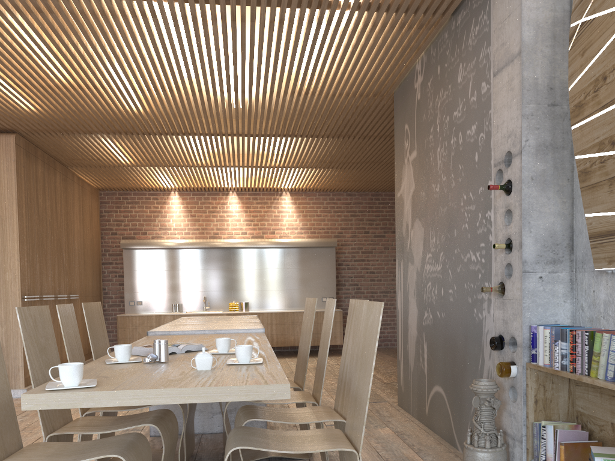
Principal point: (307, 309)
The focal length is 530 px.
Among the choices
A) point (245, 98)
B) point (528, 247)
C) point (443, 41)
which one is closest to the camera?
point (528, 247)

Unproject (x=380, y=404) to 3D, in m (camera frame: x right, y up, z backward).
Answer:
(0.78, -1.02, -5.66)

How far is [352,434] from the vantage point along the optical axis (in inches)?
98.3

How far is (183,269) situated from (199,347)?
23.4ft

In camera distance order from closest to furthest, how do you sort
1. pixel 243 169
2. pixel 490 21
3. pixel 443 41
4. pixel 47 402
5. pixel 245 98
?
pixel 47 402 < pixel 490 21 < pixel 443 41 < pixel 245 98 < pixel 243 169

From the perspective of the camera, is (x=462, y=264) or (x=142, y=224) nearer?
(x=462, y=264)

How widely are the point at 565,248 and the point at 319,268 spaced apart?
7.49 meters

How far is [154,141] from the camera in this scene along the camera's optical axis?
716 cm

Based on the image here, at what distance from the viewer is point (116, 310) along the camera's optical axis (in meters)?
10.4

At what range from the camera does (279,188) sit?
1039 cm

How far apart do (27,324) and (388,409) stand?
3.68 meters

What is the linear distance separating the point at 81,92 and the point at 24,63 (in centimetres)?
73

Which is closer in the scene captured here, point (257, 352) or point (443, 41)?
point (257, 352)

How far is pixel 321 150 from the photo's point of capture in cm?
769

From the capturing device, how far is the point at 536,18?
3.00 m

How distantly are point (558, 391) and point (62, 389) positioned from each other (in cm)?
262

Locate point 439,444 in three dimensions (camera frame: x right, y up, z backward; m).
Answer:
(1.05, -1.07, -4.18)

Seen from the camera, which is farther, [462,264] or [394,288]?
[394,288]

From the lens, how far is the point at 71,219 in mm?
8424

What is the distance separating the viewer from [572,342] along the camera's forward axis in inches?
105

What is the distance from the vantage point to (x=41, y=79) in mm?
4918

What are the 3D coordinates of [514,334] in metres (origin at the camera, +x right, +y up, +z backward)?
(1.24, -0.14, -3.15)

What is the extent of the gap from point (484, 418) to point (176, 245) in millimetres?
7806
